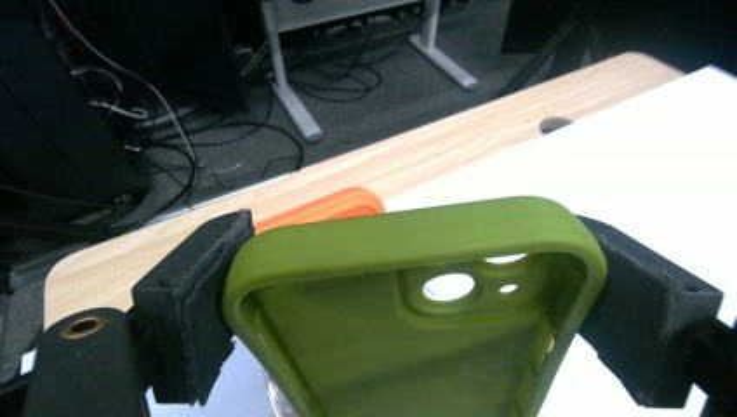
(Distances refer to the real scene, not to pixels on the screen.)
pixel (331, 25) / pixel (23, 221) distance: 5.0 feet.
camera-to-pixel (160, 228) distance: 1.2 feet.
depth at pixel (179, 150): 4.6 feet.
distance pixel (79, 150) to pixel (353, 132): 2.9 feet.
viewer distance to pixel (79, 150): 3.4 feet.
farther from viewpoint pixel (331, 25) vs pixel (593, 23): Pixel (331, 25).
